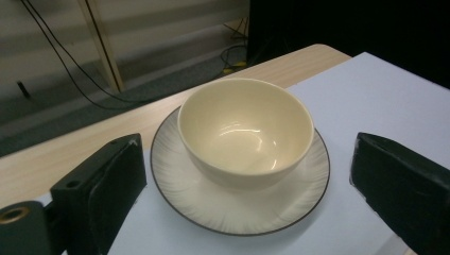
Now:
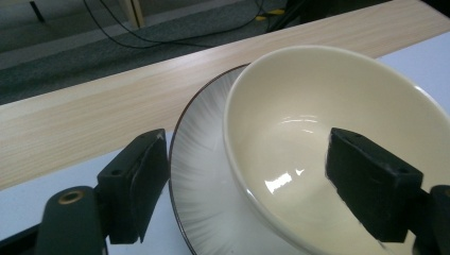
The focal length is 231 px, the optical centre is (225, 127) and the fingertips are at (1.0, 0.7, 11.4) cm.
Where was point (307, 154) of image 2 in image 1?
[245, 145]
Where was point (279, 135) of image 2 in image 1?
[225, 137]
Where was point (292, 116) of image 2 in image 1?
[231, 123]
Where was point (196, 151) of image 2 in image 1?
[170, 154]
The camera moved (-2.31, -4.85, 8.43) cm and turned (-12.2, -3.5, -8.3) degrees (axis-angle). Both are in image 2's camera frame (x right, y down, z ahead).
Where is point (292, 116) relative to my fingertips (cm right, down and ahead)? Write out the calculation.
Same point in image 1: (231, 123)
Lens distortion: small
Corrected for the turn = (231, 123) rotated by (12.2, 3.5, 8.3) degrees = (250, 75)
Parallax in x = 250 - 292 = -42 px
Pixels from centre = 250 - 225 = 25 px
Depth = (focal length * move right - pixels from centre * move ahead) / parallax = (231 * (-2.31) - 25 * 8.43) / (-42) = (-533.61 - 210.75) / (-42) = -744.36 / (-42) = 17.7 cm
Right of the camera = (x - centre x) * depth / focal length = (292 - 225) * 17.7 / 231 = 5.1 cm
Down from the camera = (y - centre y) * depth / focal length = (116 - 127) * 17.7 / 231 = -0.8 cm
From the fingertips = (right, down, depth) - fingertips = (5.1, -0.8, 17.7) - (1.0, 0.7, 11.4) = (4.1, -1.5, 6.3) cm
Between the fingers? no
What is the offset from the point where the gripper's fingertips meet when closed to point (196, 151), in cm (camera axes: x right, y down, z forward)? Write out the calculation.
Same point in image 1: (170, 154)
Lens distortion: small
Corrected for the turn = (170, 154) rotated by (12.2, 3.5, 8.3) degrees = (185, 98)
Parallax in y = 98 - 151 = -53 px
Pixels from centre = 98 - 127 = -29 px
Depth = (focal length * move down - pixels from centre * move ahead) / parallax = (231 * (-4.85) - (-29) * 8.43) / (-53) = (-1120.35 - (-244.47)) / (-53) = -875.88 / (-53) = 16.5 cm
Right of the camera = (x - centre x) * depth / focal length = (196 - 225) * 16.5 / 231 = -2.1 cm
Down from the camera = (y - centre y) * depth / focal length = (151 - 127) * 16.5 / 231 = 1.7 cm
From the fingertips = (right, down, depth) - fingertips = (-2.1, 1.7, 16.5) - (1.0, 0.7, 11.4) = (-3.1, 1.0, 5.1) cm
Between the fingers? no
